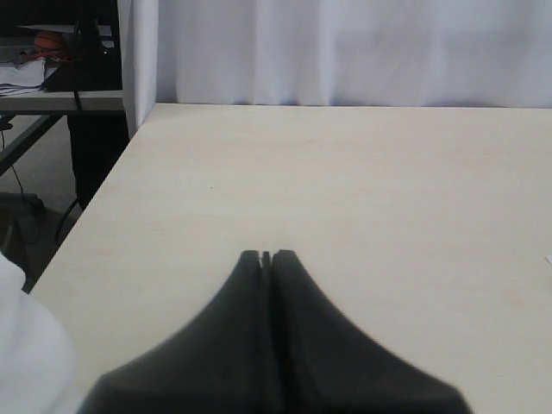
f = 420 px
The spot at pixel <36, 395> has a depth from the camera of 23.0 cm.
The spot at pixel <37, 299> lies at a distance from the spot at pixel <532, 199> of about 48.6 cm.
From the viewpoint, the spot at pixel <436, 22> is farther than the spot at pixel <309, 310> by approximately 51.8 cm.
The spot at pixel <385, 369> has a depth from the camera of 6.3 cm.
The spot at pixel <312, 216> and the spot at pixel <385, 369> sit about 37.8 cm from each other.
